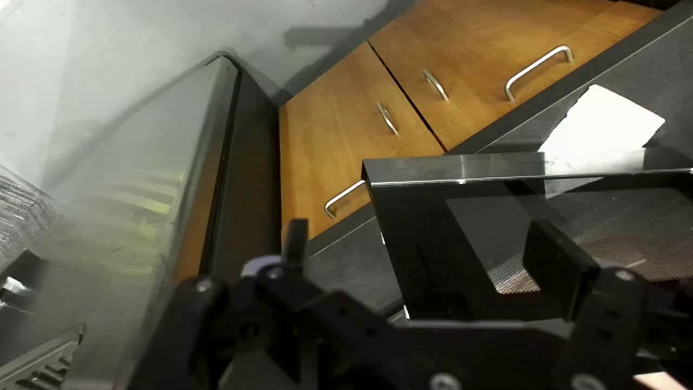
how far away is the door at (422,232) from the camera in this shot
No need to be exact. Roughly 41 centimeters
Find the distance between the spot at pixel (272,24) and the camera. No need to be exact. Roughly 133 centimeters
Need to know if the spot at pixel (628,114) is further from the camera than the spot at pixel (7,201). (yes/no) No
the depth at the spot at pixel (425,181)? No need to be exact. Roughly 48 centimeters
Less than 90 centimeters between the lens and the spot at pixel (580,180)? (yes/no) Yes
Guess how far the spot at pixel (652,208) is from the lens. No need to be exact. Roughly 48 centimeters
